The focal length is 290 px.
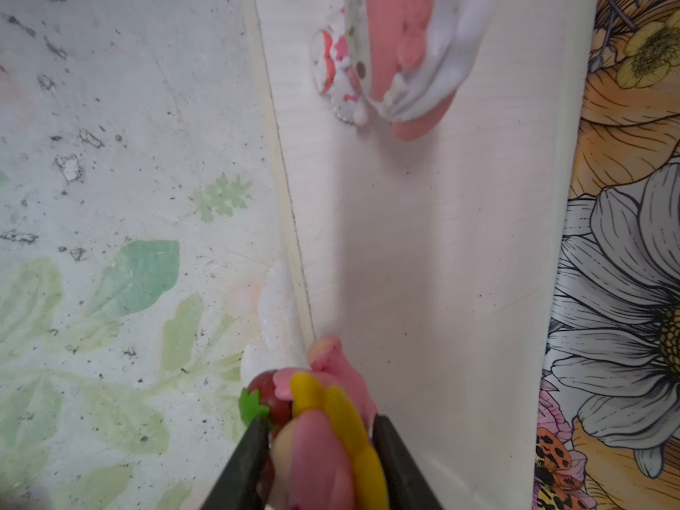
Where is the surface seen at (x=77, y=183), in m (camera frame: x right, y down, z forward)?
(-0.125, -0.032, 0.129)

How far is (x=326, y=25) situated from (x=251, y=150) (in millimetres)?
76

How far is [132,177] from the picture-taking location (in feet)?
0.459

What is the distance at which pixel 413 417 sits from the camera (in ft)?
0.578

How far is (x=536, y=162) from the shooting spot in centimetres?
20.2

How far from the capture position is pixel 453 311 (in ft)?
0.593

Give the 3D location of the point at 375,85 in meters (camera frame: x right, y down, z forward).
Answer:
(0.011, -0.050, 0.094)

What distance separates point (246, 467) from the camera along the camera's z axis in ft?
0.220

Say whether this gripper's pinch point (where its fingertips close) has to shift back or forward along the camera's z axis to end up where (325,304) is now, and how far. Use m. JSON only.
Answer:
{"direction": "forward", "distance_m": 0.041}

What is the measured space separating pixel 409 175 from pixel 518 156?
9.1 centimetres

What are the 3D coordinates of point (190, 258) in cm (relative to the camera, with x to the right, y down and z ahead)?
(-8.6, 0.2, 15.9)

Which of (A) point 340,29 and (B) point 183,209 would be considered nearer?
(A) point 340,29

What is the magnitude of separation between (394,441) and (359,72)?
10.8 cm

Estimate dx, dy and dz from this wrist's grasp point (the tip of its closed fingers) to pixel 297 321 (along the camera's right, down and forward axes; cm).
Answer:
(-2.3, -1.0, 10.8)

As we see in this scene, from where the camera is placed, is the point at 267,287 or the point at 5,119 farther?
the point at 267,287

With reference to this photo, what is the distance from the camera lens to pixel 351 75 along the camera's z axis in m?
0.109

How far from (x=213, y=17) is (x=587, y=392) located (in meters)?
0.550

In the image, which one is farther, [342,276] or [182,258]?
[182,258]

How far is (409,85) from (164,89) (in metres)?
0.127

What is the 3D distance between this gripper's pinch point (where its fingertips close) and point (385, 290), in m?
0.076

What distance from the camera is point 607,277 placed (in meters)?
0.373

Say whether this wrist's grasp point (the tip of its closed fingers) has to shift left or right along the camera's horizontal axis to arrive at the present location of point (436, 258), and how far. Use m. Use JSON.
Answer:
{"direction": "right", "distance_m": 0.062}

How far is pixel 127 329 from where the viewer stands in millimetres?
147

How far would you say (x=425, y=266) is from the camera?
6.40 inches
